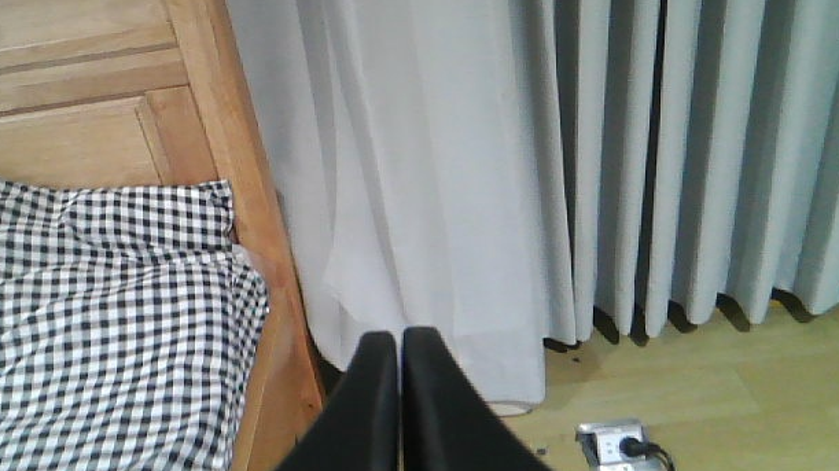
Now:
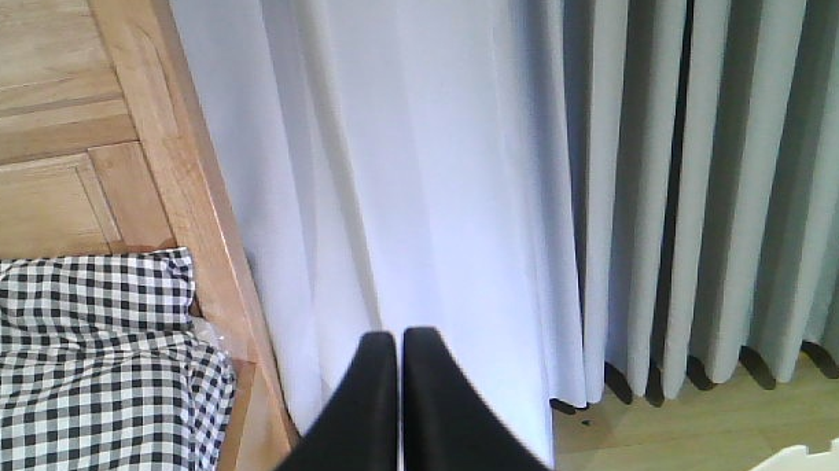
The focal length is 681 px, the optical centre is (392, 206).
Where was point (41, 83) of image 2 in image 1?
[109, 34]
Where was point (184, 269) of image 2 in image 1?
[225, 199]
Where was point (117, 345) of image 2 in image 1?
[169, 260]
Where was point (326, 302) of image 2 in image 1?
[344, 237]
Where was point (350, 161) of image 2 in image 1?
[368, 107]
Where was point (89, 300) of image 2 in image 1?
[145, 222]
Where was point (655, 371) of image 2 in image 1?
[639, 314]
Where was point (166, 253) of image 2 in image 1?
[210, 185]
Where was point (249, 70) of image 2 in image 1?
[280, 30]
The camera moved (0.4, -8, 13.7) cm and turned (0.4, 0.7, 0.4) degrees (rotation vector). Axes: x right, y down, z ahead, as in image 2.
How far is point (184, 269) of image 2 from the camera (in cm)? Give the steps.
Same point in image 1: (225, 199)
Lens distortion: small
With the camera's turn undone = (225, 199) rotated by (-0.4, -0.7, -0.4) degrees = (216, 205)
Disparity in y = 205 - 269 = -64 px
Pixels from centre = 205 - 206 = -1 px
Depth = (focal length * move down - pixels from centre * move ahead) / disparity = (681 * (-8) - (-1) * 13.7) / (-64) = (-5448 - (-13.7)) / (-64) = -5434.3 / (-64) = 84.9 cm
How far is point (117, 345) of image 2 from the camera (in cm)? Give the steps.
Same point in image 1: (169, 260)
Lens distortion: small
With the camera's turn undone = (169, 260) rotated by (-0.4, -0.7, -0.4) degrees = (160, 267)
Disparity in y = 267 - 345 = -78 px
Pixels from centre = 267 - 206 = 61 px
Depth = (focal length * move down - pixels from centre * move ahead) / disparity = (681 * (-8) - 61 * 13.7) / (-78) = (-5448 - 835.7) / (-78) = -6283.7 / (-78) = 80.6 cm
